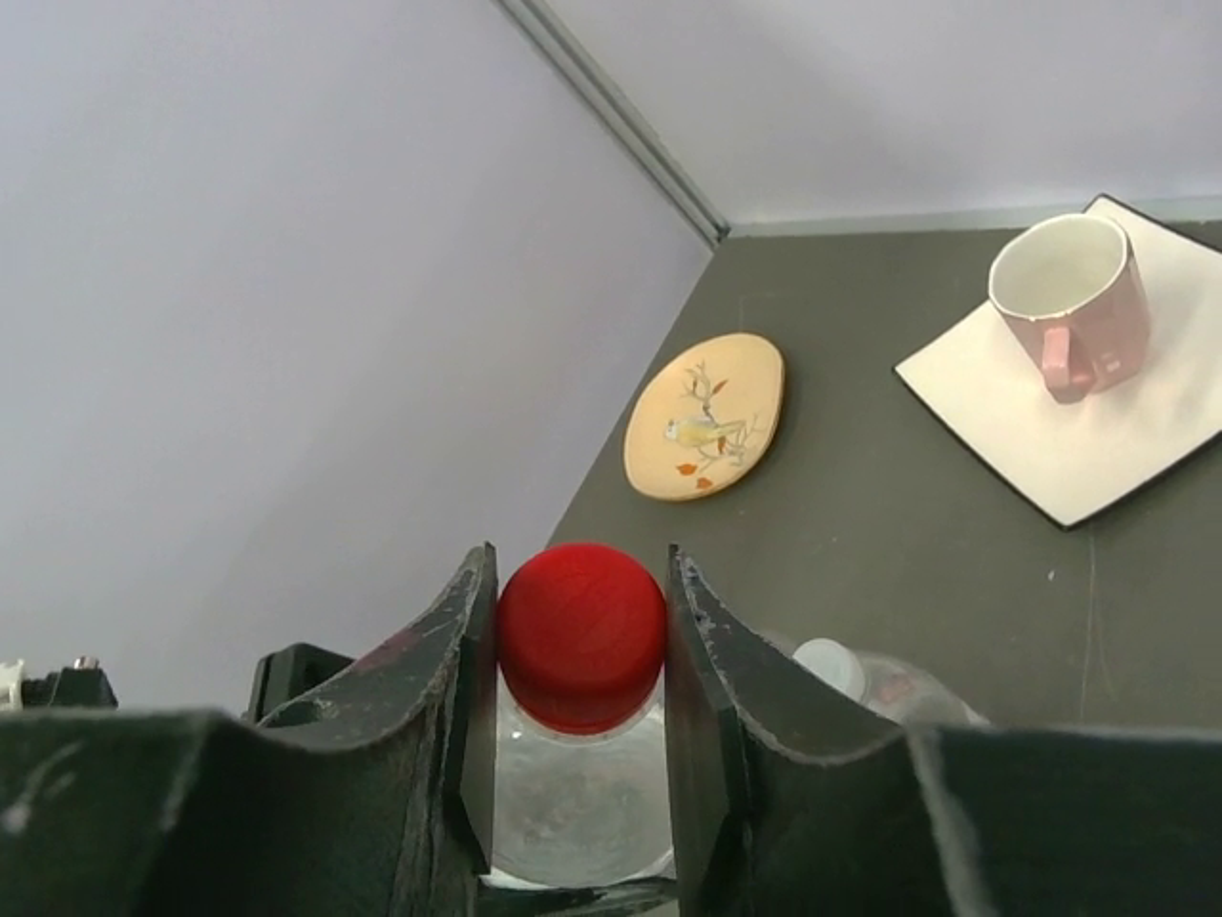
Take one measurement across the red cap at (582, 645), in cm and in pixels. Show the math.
True span ≈ 3.2 cm
Edges: (582, 543), (582, 734)
Span in pixels = 734 − 543 = 191 px
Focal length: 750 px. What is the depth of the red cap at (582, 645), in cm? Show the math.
Depth = focal length × true span / span in pixels = 750 × 3.2 / 191 = 12.6 cm
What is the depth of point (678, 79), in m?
0.785
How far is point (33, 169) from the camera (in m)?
0.583
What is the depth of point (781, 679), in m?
0.086
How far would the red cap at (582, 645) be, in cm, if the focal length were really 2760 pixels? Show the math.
Depth = focal length × true span / span in pixels = 2760 × 3.2 / 191 = 46.2 cm
